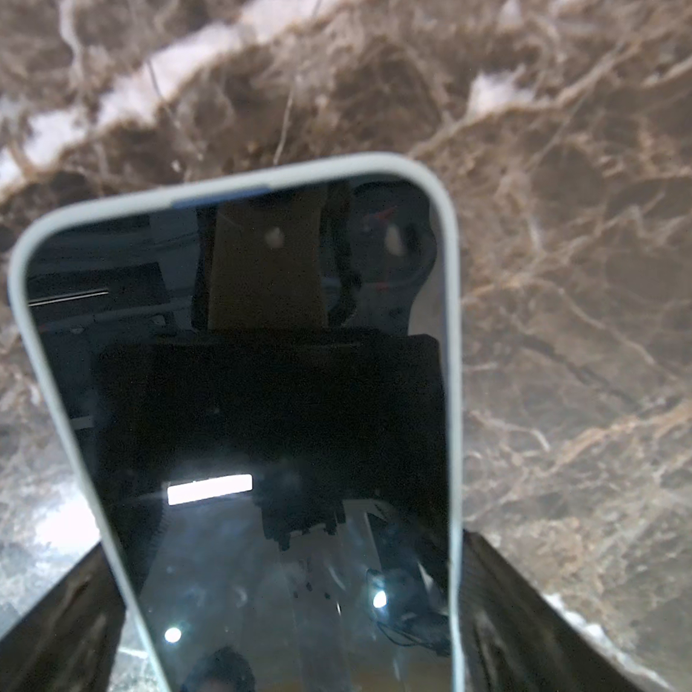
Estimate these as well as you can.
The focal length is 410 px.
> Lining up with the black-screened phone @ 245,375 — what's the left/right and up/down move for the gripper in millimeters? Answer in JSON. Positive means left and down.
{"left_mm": 8, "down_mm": -45}
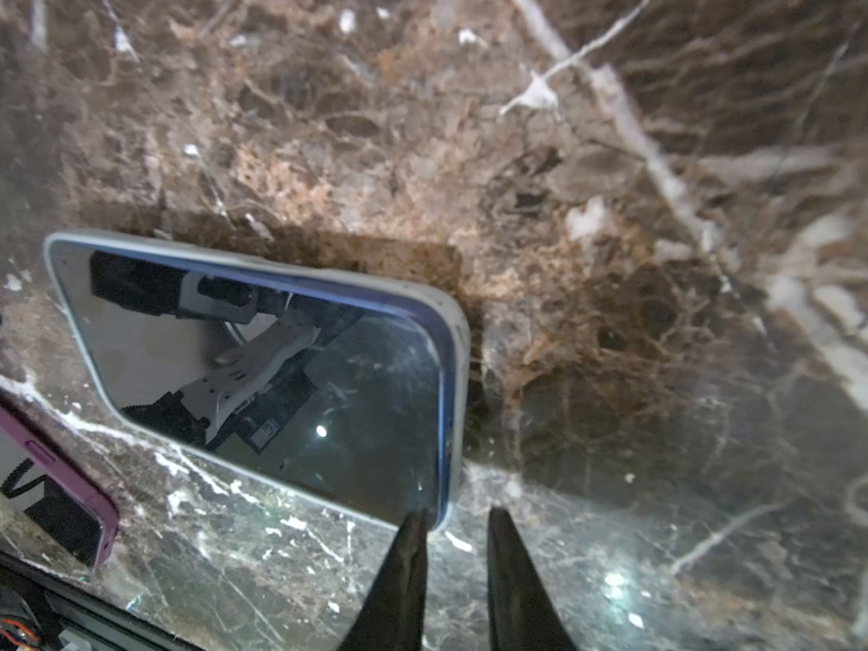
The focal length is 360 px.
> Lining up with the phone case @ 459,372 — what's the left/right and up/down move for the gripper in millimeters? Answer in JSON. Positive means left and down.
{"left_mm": -2, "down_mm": -37}
